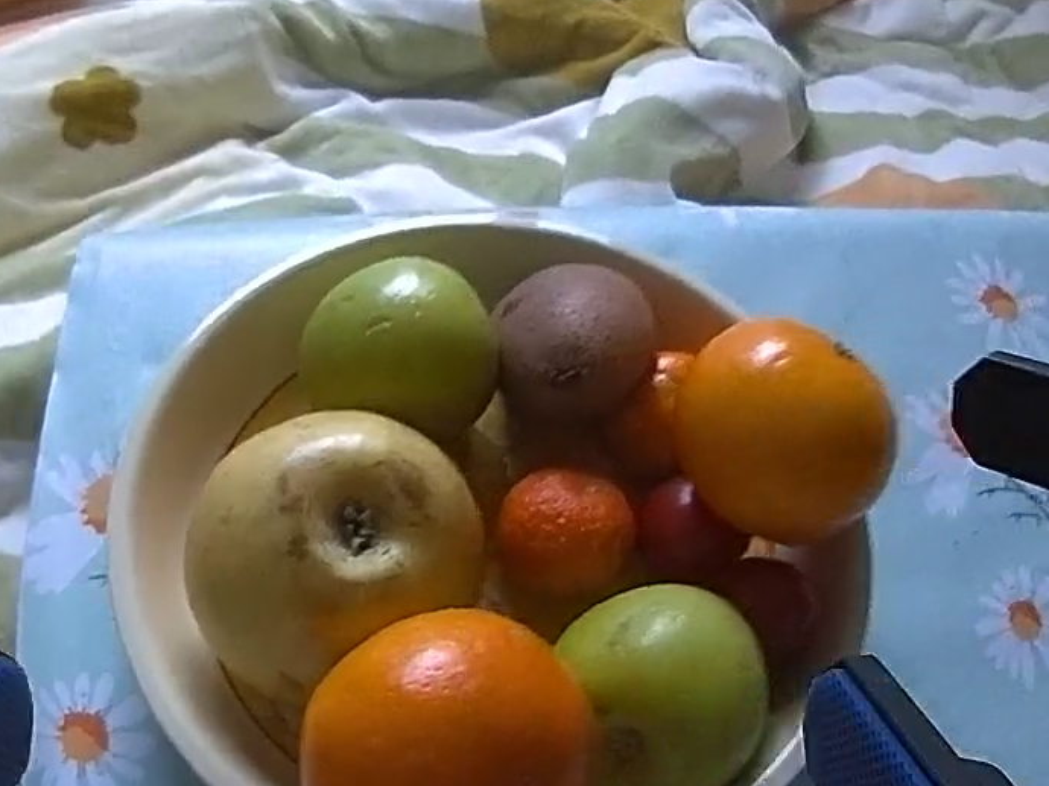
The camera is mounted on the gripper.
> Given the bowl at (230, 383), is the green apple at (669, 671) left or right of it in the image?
right
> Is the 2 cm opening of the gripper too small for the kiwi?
Yes
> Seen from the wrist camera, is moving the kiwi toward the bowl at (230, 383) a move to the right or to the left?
left
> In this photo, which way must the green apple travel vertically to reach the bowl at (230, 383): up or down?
up
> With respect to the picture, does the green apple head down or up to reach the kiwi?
up
